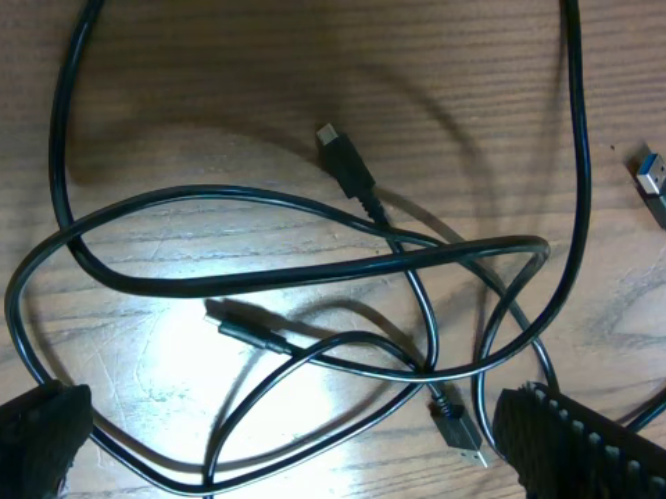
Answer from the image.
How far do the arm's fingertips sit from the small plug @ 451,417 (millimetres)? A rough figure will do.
The straight-line distance between the gripper tips and the small plug @ 451,417 is 125 mm.
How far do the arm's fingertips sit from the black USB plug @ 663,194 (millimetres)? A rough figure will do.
The straight-line distance between the gripper tips and the black USB plug @ 663,194 is 184 mm.
